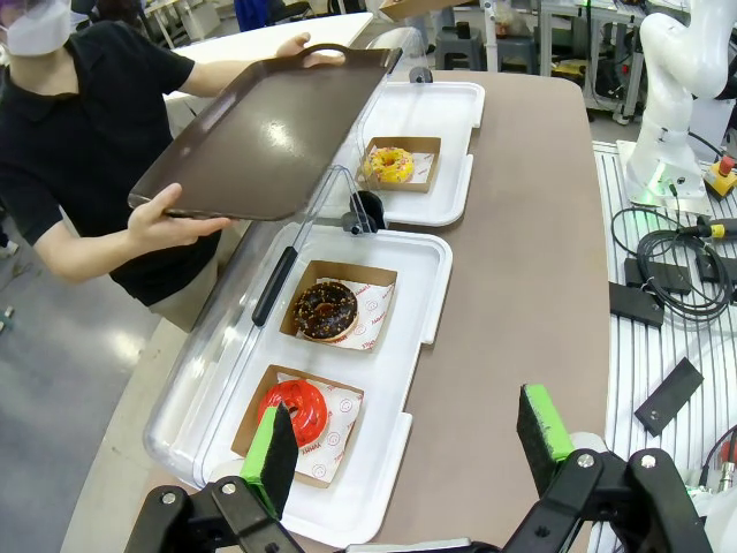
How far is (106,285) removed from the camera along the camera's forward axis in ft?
6.660

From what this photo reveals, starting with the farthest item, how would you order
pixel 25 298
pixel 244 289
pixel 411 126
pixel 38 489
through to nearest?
pixel 25 298 → pixel 38 489 → pixel 411 126 → pixel 244 289

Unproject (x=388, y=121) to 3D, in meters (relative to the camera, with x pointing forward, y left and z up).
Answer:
(0.860, -0.048, 0.349)

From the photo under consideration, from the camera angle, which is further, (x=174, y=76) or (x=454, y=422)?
(x=174, y=76)

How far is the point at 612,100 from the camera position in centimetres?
200.0

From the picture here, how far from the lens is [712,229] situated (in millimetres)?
671

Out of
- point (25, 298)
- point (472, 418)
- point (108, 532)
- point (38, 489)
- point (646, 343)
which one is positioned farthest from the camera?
point (25, 298)

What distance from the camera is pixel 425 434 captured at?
1.598 feet

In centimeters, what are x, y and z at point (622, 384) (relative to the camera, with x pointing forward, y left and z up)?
(60.0, -43.4, -17.2)

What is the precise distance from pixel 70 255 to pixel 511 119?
0.866m

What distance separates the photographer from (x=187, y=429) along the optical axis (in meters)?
0.365

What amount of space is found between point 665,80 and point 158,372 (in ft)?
6.474

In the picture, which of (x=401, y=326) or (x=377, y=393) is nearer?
(x=377, y=393)

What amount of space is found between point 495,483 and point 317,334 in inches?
11.97

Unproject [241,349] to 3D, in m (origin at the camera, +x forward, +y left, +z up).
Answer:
(0.394, 0.123, -0.066)

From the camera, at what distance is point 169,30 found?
409.2 centimetres

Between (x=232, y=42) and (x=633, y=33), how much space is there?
2064mm

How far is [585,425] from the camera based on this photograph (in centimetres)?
45.0

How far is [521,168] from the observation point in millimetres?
720

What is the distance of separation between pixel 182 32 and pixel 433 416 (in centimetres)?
561.7

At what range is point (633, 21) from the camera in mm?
1504

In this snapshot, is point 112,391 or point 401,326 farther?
point 112,391

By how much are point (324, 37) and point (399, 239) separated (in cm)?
110.1
